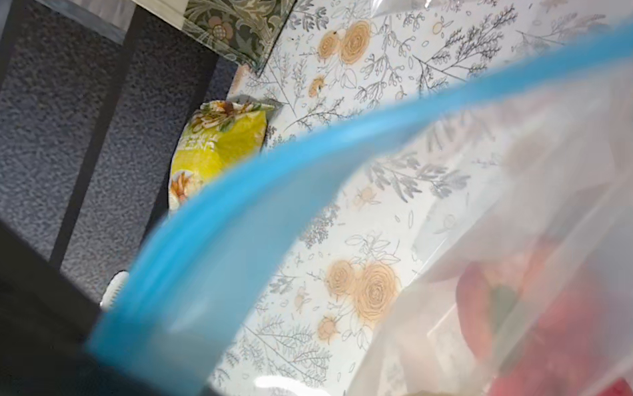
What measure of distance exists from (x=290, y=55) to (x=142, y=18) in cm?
19.2

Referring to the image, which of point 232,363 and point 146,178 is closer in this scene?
point 232,363

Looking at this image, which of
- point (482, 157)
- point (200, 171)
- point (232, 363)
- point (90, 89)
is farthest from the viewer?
point (90, 89)

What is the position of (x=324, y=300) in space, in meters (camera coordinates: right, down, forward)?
(0.009, 0.079, 0.369)

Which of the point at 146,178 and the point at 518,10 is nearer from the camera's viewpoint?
the point at 518,10

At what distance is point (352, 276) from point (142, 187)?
383mm

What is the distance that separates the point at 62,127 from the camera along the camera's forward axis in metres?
0.587

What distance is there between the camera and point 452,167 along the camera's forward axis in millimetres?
305

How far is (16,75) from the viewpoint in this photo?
560mm

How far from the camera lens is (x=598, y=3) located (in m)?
0.254

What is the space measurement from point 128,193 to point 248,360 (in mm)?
299

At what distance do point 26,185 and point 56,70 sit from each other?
121 mm

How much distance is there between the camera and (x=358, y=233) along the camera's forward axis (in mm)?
360

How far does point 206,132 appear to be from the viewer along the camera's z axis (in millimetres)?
498

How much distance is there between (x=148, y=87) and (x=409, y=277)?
1.439 ft

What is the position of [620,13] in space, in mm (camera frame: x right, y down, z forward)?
(175, -100, 242)

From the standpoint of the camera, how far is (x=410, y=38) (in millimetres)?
378

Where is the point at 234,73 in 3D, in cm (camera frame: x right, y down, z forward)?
(-9.0, -13.7, 61.2)

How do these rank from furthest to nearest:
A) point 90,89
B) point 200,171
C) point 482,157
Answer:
1. point 90,89
2. point 200,171
3. point 482,157

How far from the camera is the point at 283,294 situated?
0.415m

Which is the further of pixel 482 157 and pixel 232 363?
pixel 232 363

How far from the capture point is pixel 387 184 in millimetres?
350

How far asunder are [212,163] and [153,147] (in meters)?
0.188
